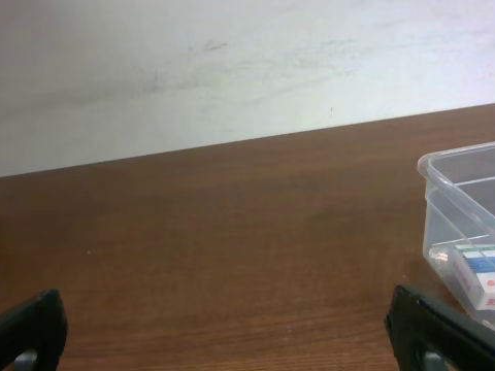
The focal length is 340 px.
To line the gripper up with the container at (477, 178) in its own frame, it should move 21.9 cm to the right and 5.0 cm down.
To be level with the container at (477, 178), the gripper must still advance 19.5 cm.
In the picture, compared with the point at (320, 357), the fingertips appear higher.
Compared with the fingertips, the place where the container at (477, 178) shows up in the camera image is higher.
